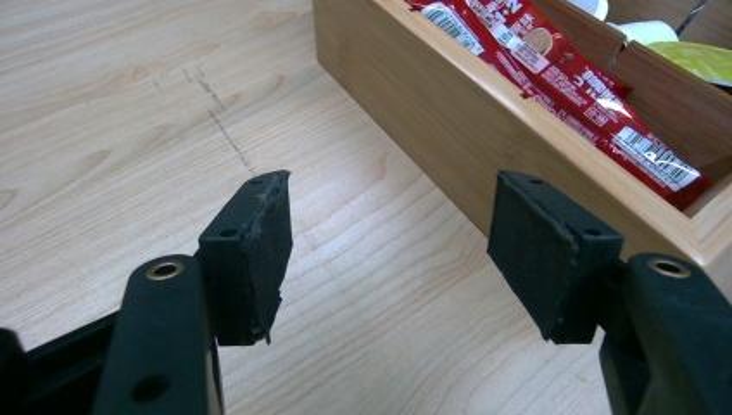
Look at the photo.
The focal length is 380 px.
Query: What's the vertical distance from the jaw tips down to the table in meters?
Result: 0.076
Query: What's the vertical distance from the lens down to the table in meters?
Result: 0.172
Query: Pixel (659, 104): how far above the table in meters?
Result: 0.058
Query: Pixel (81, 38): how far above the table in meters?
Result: 0.000
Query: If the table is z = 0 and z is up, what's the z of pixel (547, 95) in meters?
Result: 0.057
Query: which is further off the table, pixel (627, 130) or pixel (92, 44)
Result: pixel (627, 130)
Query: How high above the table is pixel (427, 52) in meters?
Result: 0.069
